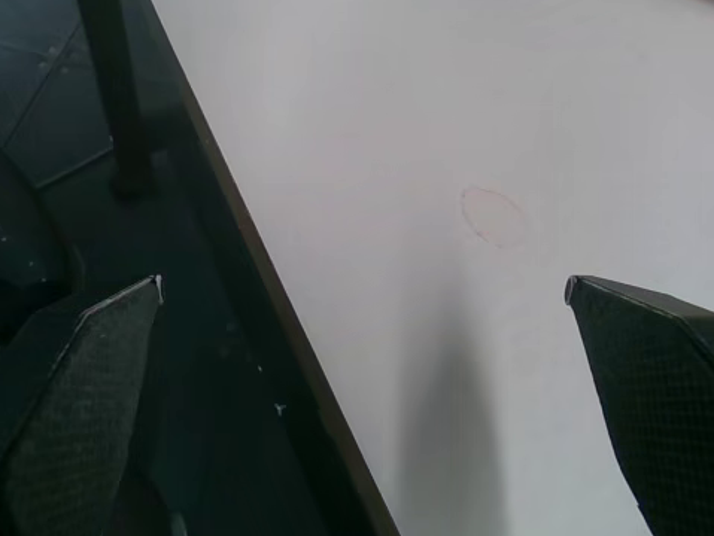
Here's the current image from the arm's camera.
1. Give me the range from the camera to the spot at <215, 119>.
16.9cm
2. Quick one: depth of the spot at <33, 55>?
89.6cm
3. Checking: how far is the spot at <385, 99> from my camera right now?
18.2cm
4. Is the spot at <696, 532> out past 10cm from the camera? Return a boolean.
False
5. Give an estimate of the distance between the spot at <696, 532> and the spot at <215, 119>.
14.7cm
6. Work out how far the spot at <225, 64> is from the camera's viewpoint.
18.0cm
